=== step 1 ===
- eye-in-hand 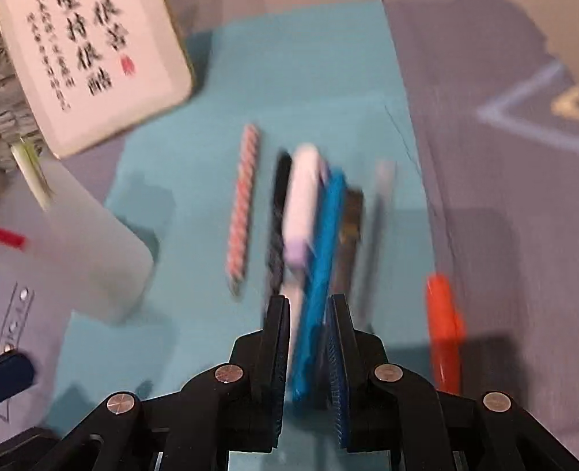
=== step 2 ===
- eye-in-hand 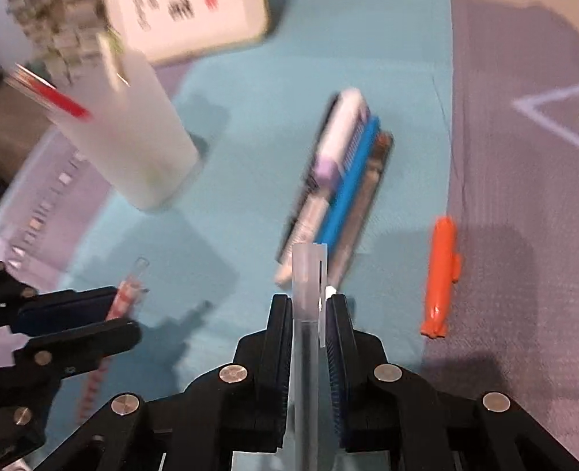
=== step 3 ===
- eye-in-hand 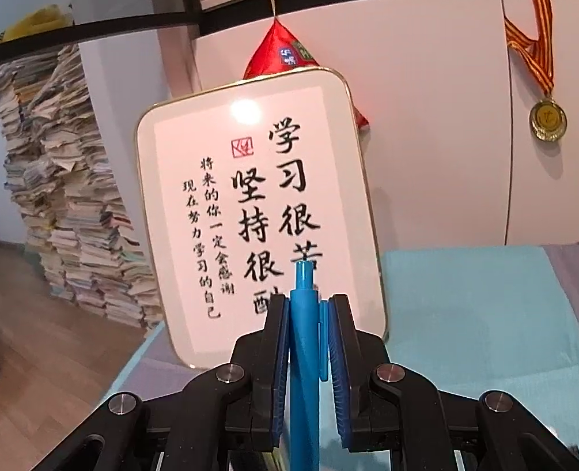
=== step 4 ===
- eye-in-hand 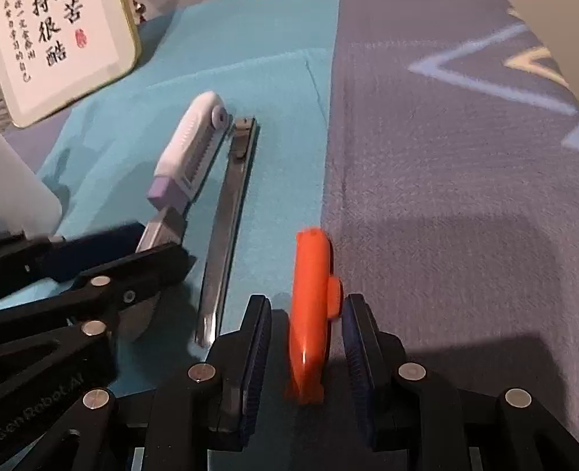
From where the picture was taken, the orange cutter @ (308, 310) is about 12 cm away.
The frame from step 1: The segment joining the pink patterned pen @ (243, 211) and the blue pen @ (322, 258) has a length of 7 cm.
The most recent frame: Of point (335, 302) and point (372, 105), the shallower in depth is point (335, 302).
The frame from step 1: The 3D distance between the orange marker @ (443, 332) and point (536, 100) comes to 20 cm.
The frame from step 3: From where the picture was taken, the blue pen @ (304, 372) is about 11 cm away.
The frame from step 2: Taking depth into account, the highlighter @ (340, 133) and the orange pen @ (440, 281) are 11 cm apart.
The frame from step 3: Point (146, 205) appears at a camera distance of 30 cm.
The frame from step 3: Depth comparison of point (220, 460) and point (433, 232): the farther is point (433, 232).
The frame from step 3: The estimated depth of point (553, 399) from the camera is 19 cm.
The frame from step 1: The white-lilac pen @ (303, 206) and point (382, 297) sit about 7 cm from each other.
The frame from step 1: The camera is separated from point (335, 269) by 19 cm.
